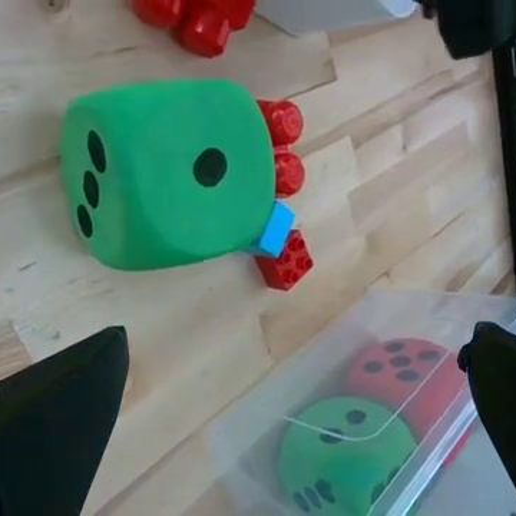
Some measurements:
If depth keying removed only the more distant of the green die near (x=165, y=145) and the blue block near (x=270, y=245), would the blue block near (x=270, y=245) disappear from the picture? Return JSON. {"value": "yes"}
If this photo were flipped left-to-right, would the blue block near (x=270, y=245) appear to the left or right of the green die near (x=165, y=145)? Return JSON. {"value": "left"}
To pass between the blue block near (x=270, y=245) and the green die near (x=165, y=145) without going around either, which side of the blue block near (x=270, y=245) should the fingers skim past, left or right? Return JSON. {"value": "left"}
